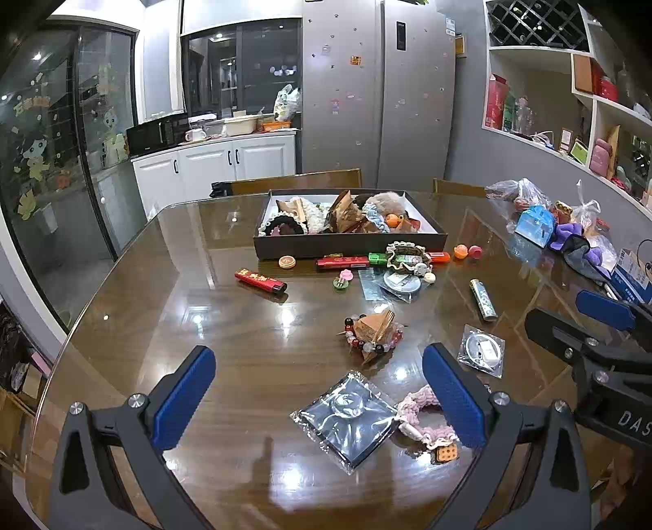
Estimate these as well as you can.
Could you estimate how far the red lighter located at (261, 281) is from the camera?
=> roughly 332 mm
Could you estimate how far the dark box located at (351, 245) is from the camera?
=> roughly 381 mm
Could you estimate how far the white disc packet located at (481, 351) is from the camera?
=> roughly 239 mm
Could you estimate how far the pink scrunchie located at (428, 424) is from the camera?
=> roughly 185 mm
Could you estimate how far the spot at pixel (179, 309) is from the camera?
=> roughly 305 mm
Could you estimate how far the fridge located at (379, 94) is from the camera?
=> roughly 1092 mm
